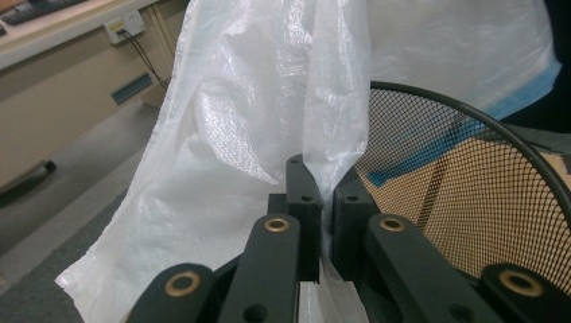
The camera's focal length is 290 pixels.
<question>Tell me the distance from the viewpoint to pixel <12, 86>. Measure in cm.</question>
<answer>It's about 103.1 centimeters away.</answer>
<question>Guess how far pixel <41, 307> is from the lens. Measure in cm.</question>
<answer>It's 105.5 centimeters away.</answer>
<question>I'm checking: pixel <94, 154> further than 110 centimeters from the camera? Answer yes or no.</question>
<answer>yes</answer>
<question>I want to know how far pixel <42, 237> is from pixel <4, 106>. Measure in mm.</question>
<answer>roughly 597 millimeters</answer>
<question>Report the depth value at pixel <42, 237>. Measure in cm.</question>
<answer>About 128.9 centimeters.</answer>
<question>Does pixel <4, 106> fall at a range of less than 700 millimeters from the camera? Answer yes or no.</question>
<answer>no</answer>
